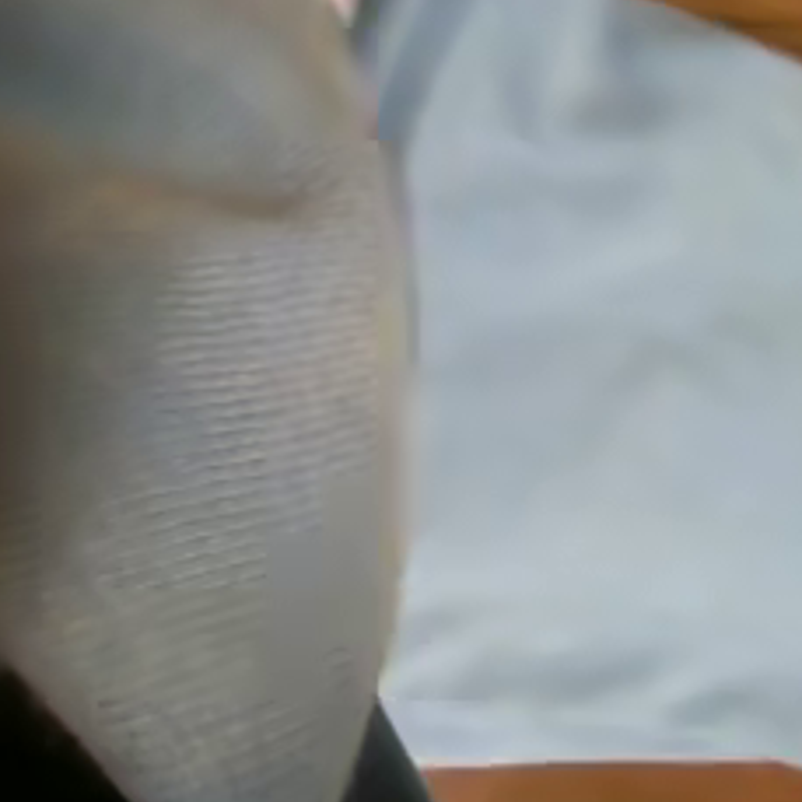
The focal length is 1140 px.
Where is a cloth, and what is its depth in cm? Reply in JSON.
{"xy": [737, 253], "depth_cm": 29.5}
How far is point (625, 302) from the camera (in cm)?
28.9
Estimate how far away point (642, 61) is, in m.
0.271
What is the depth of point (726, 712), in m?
0.341
